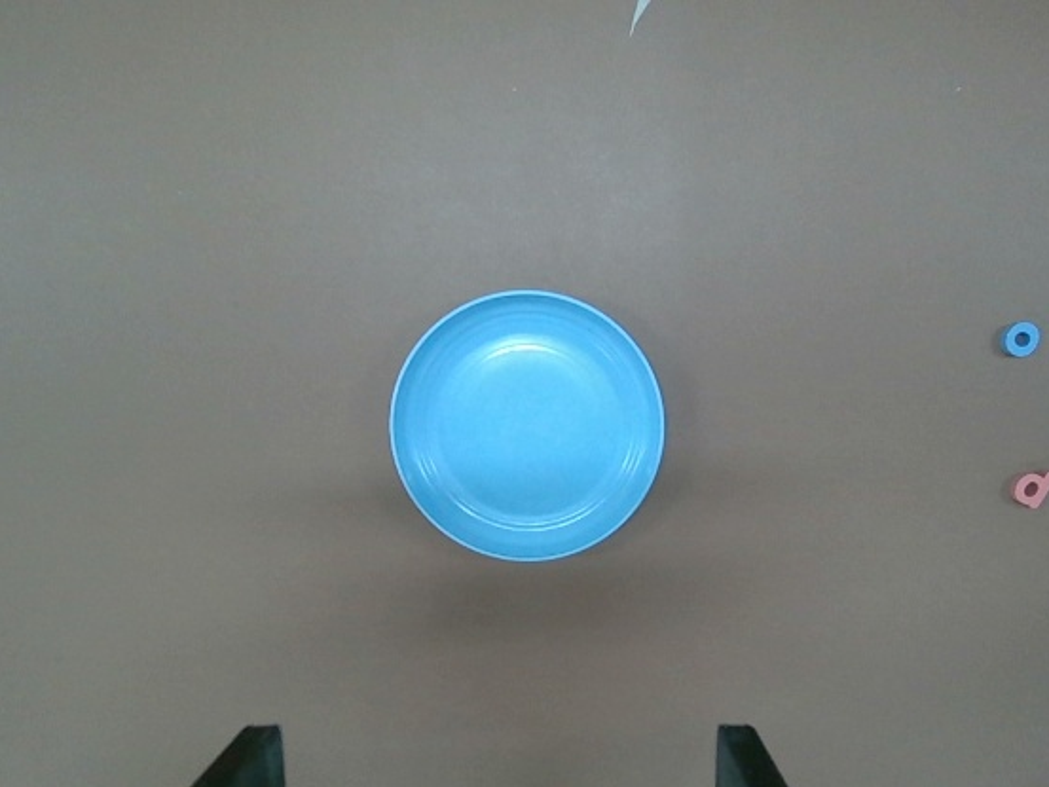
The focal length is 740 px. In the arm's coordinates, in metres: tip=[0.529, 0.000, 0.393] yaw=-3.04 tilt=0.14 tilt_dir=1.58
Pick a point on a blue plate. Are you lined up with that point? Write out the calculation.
Blue plate: at (528, 412)
Spot straight below the gripper: (540, 430)
Offset right in the picture ≈ -0.009 m
Offset up in the picture ≈ 0.014 m
Picture right, in the arm's axes = (cos(yaw), sin(yaw)) = (cos(-3.04), sin(-3.04)) = (-0.995, -0.101)
Picture up, in the arm's axes = (-sin(yaw), cos(yaw)) = (0.101, -0.995)
Move = offset right × picture right + offset up × picture up = -0.009 × (-0.995, -0.101) + 0.014 × (0.101, -0.995) = (0.010, -0.013) m
New position = tip + move = (0.529, 0.000) + (0.010, -0.013) = (0.539, -0.013) m
Distance to move = √(0.010² + (-0.013)²) = 0.016 m
Lined up (within 0.02 m)? 0.016 < 0.02, so yes
